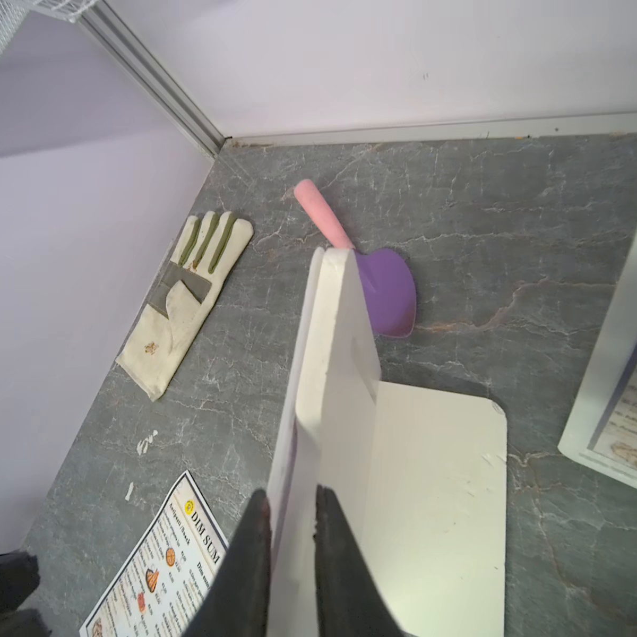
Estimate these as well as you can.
1. Listing them left to right as the camera sees them, which should I name first, the purple trowel at <387, 280> or the DIM SUM INN menu at <149, 602>?
the DIM SUM INN menu
2. If a robot mixed up left and right and fetched what it thought was the left one of the purple trowel at <387, 280> and the DIM SUM INN menu at <149, 602> in this image, which would it bring, the DIM SUM INN menu at <149, 602> or the purple trowel at <387, 280>?
the purple trowel
3. After a quarter turn clockwise of the image, which of the DIM SUM INN menu at <149, 602> or the purple trowel at <387, 280> lies closer to the left edge?
the DIM SUM INN menu
